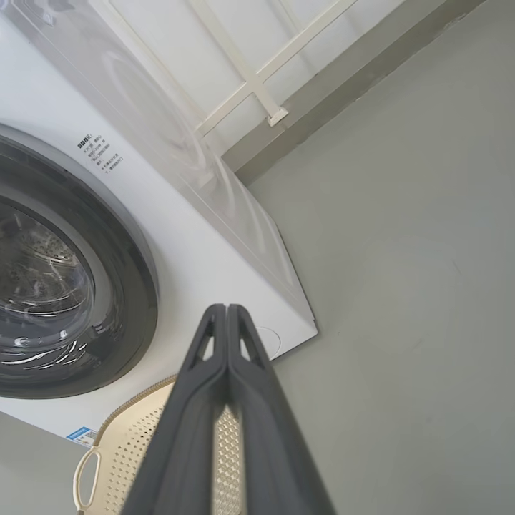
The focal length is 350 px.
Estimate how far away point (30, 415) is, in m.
0.682
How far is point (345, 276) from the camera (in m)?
0.678
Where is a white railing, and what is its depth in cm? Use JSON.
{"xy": [255, 77], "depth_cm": 112.8}
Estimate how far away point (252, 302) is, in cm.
54.8
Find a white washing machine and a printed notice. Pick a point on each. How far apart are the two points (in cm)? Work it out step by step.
White washing machine: at (11, 222), depth ≈ 50.2 cm
Printed notice: at (106, 158), depth ≈ 40.8 cm
Gap across the image ≈ 17.9 cm
Depth gap = 50.2 − 40.8 = 9.4 cm
Straight-line distance = √(gap across the image² + depth gap²) = √(17.9² + 9.4²) = 20.2 cm
